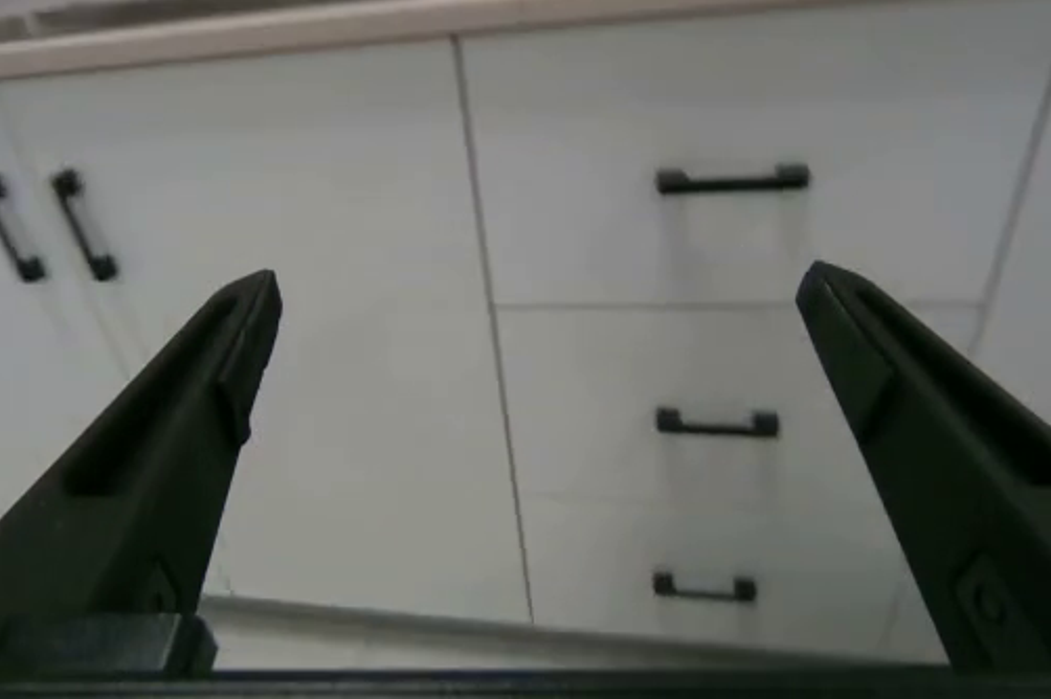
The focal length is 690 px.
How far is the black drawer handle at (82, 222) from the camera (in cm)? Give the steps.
Real size ≈ 9.9 cm
Edge pixels: (61, 170), (106, 278)
Size in pixels = √((106 − 61)² + (278 − 170)²) = 117 px
Distance = focal length × real size / size in pixels = 690 × 9.9 / 117 = 58.4 cm
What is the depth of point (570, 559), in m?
0.727
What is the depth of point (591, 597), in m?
0.754
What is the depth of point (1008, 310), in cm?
51.2
